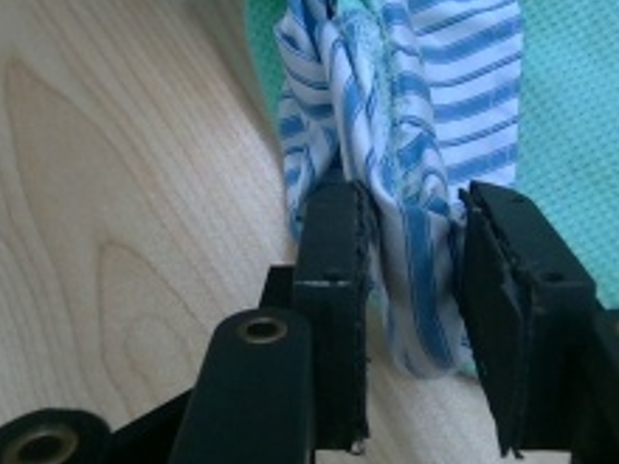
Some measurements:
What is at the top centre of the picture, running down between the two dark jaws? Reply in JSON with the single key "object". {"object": "striped cloth"}
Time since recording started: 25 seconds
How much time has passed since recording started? 25 seconds
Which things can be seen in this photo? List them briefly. Black gripper, blue-and-white striped fabric, green textured material, wooden surface
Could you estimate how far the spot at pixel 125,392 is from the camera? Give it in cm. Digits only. 13.8
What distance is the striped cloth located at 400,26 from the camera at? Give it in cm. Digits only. 11.1
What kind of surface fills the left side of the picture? Light wood-grain surface
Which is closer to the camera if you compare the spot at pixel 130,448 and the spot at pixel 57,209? spot at pixel 130,448
